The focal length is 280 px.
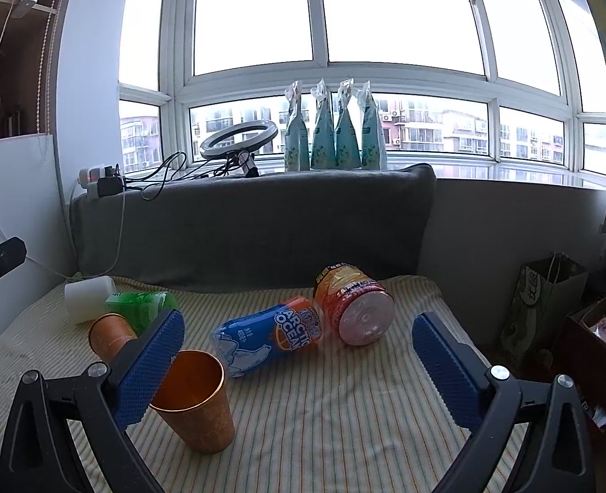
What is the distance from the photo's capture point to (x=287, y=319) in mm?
310

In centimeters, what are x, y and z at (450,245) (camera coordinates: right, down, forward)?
(29.3, 0.0, 49.6)

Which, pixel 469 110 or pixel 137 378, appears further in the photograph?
pixel 469 110

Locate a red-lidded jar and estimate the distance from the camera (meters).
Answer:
(353, 309), 0.307 meters

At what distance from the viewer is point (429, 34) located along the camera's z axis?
96.3 cm

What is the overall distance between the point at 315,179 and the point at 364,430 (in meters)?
0.394

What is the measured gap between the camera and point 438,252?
19.82 inches

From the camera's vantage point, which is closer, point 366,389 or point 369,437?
point 369,437

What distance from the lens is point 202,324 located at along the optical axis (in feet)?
1.294

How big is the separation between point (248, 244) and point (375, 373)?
328mm

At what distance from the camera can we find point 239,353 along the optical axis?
27.0 centimetres

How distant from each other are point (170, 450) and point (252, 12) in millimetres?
1529

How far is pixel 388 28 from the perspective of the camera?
3.201 feet

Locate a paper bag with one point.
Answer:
(539, 305)

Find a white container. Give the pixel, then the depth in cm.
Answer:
(88, 298), 35.8 cm

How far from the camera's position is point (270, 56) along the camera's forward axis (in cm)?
105.1

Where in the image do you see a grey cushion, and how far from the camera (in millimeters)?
(259, 228), 503 millimeters

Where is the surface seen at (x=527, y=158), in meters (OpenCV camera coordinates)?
(1.271, -0.471, 1.110)

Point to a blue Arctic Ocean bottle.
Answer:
(270, 341)

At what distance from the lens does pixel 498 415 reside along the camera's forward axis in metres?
0.046

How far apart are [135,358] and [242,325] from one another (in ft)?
0.747

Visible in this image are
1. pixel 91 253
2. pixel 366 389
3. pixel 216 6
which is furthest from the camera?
pixel 216 6
